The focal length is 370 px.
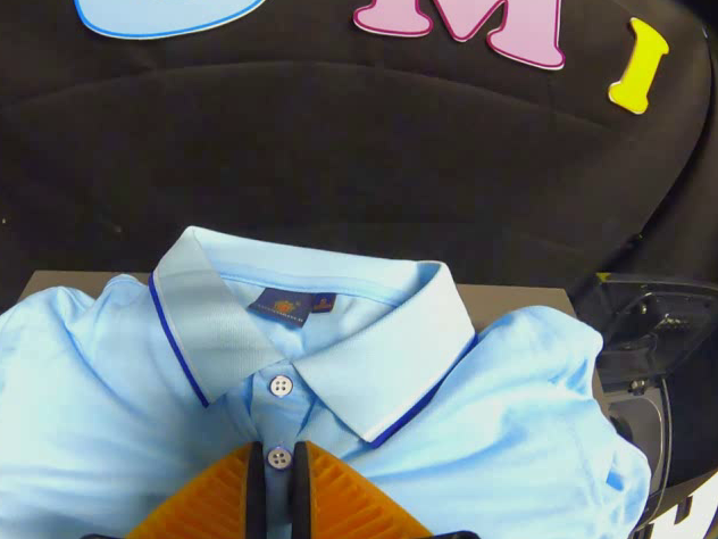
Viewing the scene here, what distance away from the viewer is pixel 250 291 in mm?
211

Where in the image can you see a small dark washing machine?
(656, 332)

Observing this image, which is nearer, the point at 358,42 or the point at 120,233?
the point at 358,42

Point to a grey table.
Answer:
(514, 300)

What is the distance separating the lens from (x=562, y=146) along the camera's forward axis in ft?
2.062

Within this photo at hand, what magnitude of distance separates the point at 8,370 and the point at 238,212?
1.803 ft

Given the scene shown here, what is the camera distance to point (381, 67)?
1.600 ft

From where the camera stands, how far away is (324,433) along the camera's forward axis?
149 mm

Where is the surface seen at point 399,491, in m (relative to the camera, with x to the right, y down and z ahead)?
(0.023, 0.107, 0.132)

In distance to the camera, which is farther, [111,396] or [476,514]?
[111,396]

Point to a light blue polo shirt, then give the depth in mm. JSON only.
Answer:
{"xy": [82, 423], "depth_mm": 134}

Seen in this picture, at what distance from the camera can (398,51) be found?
0.469m

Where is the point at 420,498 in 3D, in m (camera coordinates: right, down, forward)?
(0.033, 0.110, 0.130)

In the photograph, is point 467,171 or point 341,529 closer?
point 341,529

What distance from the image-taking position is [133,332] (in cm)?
17.5

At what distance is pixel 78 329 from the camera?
172 mm

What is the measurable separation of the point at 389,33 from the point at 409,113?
0.519ft

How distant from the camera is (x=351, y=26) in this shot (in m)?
0.428

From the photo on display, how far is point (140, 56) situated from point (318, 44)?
257 millimetres

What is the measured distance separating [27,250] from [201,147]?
1.737 feet
